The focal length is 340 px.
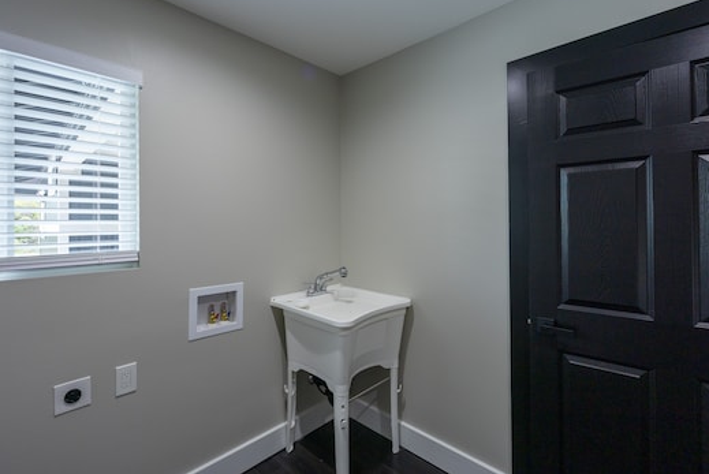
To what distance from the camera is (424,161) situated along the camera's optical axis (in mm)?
1965

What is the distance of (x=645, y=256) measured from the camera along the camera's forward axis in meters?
1.29

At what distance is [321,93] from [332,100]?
11cm

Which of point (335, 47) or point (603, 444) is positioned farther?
point (335, 47)

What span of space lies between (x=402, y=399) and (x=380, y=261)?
2.79 feet

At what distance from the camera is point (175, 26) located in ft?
5.07

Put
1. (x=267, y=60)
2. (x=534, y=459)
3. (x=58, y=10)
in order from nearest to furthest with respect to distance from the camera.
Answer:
(x=58, y=10)
(x=534, y=459)
(x=267, y=60)

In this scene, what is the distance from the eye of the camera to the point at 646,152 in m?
1.27

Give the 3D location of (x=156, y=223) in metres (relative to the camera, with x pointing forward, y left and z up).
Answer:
(1.51, 0.92, 0.07)

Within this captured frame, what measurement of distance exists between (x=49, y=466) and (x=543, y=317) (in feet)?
6.79

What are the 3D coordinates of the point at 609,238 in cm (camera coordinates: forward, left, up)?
(136, -98, 0)

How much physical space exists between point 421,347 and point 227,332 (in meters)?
1.10

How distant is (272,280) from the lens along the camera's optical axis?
79.5 inches

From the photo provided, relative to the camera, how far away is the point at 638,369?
1328 millimetres

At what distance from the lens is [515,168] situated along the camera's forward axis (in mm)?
1593

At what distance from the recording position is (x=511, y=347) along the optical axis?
166cm

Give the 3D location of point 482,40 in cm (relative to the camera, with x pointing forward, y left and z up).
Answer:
(170, -65, 100)

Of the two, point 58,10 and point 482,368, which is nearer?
point 58,10

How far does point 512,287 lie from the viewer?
163 cm

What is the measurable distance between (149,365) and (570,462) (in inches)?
72.9

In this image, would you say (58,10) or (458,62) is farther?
(458,62)

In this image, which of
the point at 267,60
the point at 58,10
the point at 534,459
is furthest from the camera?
the point at 267,60

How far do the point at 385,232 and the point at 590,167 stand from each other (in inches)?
44.0
